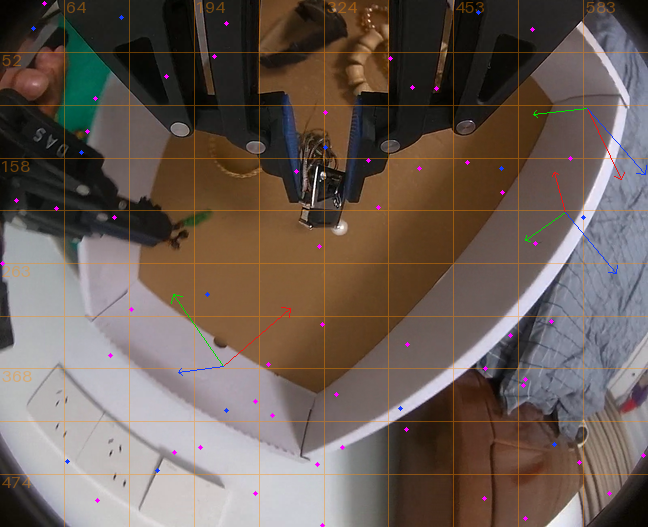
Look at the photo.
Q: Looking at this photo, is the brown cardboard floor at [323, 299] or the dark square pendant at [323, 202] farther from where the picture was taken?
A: My answer is the brown cardboard floor.
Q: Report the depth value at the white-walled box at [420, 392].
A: Around 153mm.
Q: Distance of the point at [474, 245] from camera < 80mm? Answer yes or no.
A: no
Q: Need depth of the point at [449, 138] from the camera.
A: It's roughly 168mm from the lens.
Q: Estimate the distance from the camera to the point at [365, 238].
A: 210mm, roughly.
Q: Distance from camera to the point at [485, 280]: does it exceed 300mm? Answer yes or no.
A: no
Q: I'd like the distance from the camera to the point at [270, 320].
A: Looks like 257mm.
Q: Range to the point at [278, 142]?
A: Estimated at 75mm.
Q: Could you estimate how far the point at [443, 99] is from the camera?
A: Depth: 61mm.
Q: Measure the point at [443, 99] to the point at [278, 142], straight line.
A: Close to 56mm.
